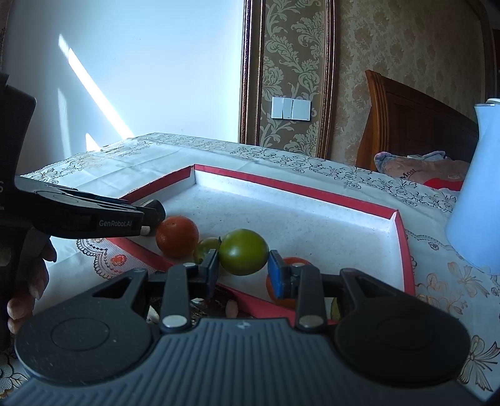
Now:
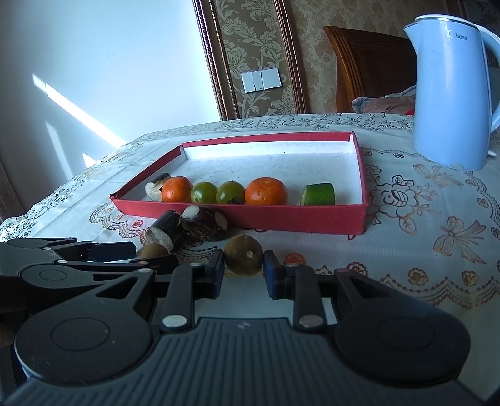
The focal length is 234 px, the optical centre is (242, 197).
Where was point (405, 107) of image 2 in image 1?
[426, 174]
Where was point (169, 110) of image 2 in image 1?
[187, 114]
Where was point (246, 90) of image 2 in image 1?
[273, 115]
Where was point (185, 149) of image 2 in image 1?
[196, 172]
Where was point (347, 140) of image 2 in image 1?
[388, 217]
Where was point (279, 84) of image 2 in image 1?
[307, 118]
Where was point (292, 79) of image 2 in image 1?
[322, 116]
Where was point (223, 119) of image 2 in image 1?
[242, 140]
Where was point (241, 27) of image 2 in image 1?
[285, 48]
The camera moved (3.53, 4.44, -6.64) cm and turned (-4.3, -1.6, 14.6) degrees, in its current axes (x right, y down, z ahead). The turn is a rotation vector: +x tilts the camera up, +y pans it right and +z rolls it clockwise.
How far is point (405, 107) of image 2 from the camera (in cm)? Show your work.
In image 1: (426, 174)
Lens distortion: too large to triangulate
Depth: about 81.6 cm
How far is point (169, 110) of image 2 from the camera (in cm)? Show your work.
In image 1: (187, 114)
Lens distortion: too large to triangulate
Depth: about 95.1 cm
